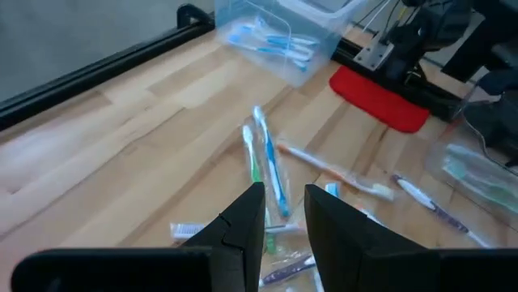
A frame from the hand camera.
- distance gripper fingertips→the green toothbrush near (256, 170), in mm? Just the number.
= 248
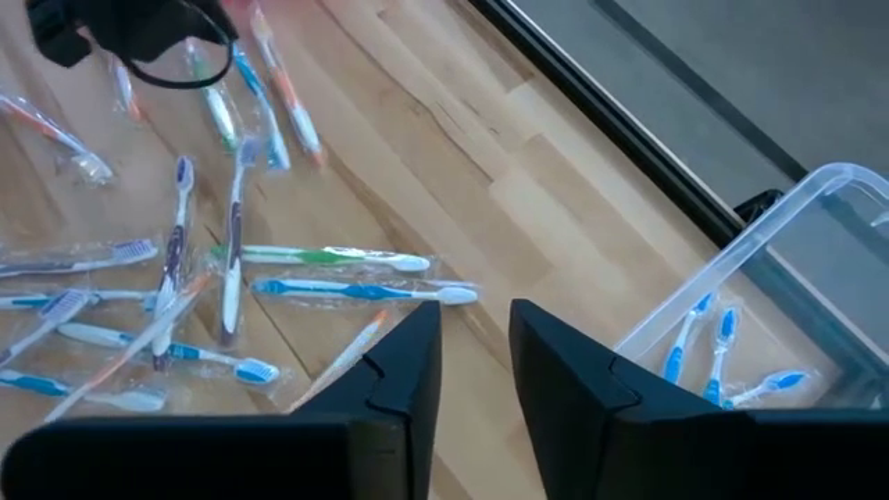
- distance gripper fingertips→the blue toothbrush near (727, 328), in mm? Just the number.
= 362
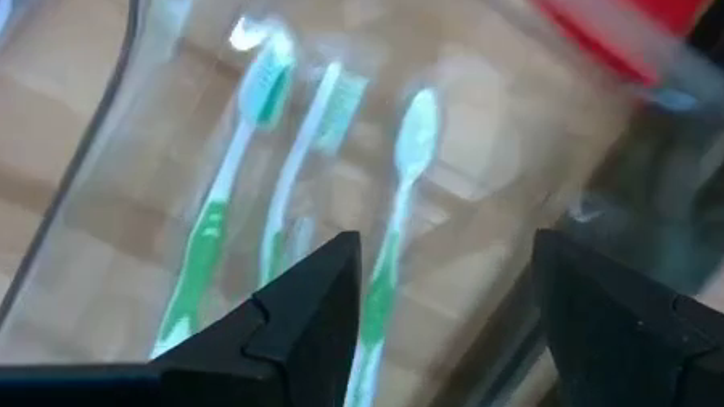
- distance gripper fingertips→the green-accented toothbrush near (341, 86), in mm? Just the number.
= 109
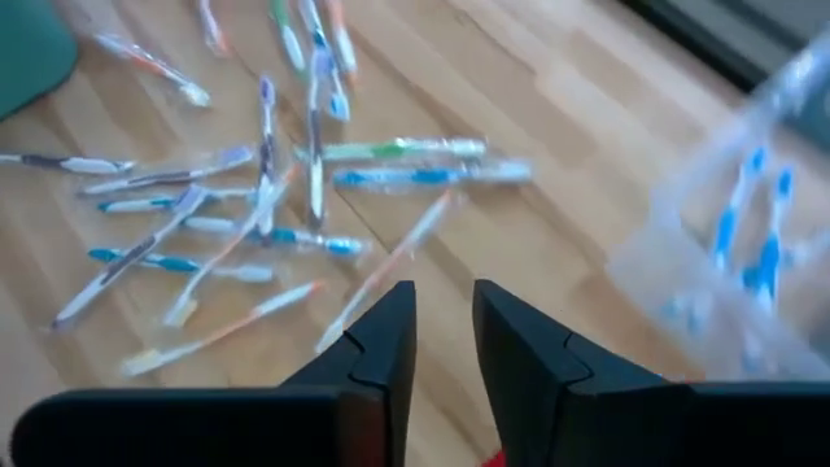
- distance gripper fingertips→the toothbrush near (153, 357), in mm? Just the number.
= 362
